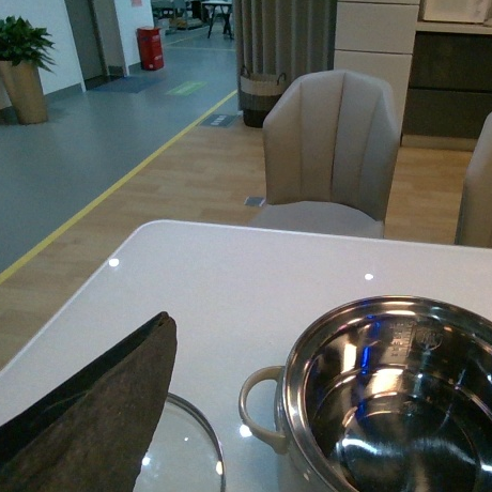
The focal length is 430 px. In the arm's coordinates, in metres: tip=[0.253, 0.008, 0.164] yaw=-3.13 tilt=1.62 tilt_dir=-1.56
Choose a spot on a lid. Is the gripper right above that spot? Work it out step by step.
Lid: pixel (182, 460)
Where the gripper would land: below the picture
Error right in the picture: about -0.131 m
Error up in the picture: about 0.204 m
Picture right, in the arm's axes = (cos(yaw), sin(yaw)) = (cos(-3.13), sin(-3.13)) = (-1.000, -0.012)
Picture up, in the arm's axes = (-sin(yaw), cos(yaw)) = (0.012, -1.000)
Move = error right * picture right + error up * picture up = -0.131 * (-1.000, -0.012) + 0.204 * (0.012, -1.000) = (0.133, -0.202) m
Target = tip + move = (0.253, 0.008) + (0.133, -0.202) = (0.386, -0.194) m
Length of the move = sqrt(0.133^2 + (-0.202)^2) = 0.242 m
Lined up (within 0.02 m)? 0.242 >= 0.02, so no
